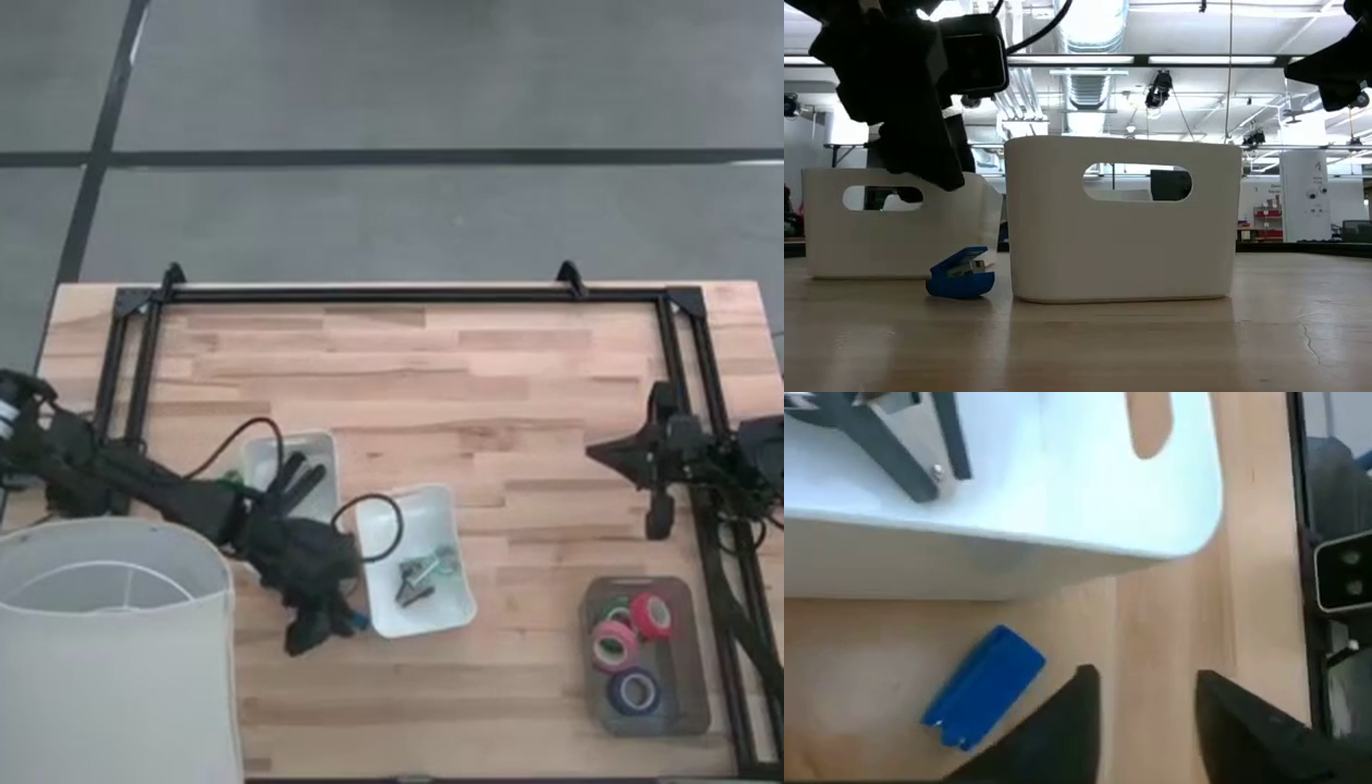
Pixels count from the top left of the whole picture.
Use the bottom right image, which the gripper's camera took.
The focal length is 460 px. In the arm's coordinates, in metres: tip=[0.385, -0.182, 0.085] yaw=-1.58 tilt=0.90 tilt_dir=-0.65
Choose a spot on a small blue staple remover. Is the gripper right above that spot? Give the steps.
Small blue staple remover: at (982, 686)
Going straight down, the gripper lands at: (988, 720)
Gap right in the picture ≈ -0.013 m
Gap up in the picture ≈ 0.009 m
Picture right, in the arm's axes = (cos(yaw), sin(yaw)) = (cos(-1.58), sin(-1.58)) = (-0.009, -1.000)
Picture up, in the arm's axes = (-sin(yaw), cos(yaw)) = (1.000, -0.009)
Move = gap right · picture right + gap up · picture up = -0.013 · (-0.009, -1.000) + 0.009 · (1.000, -0.009) = (0.009, 0.013) m
Goal = tip + move = (0.385, -0.182) + (0.009, 0.013) = (0.394, -0.169) m
Length of the move = √(0.009² + 0.013²) = 0.016 m
Lined up (within 0.02 m)? 0.016 < 0.02, so yes
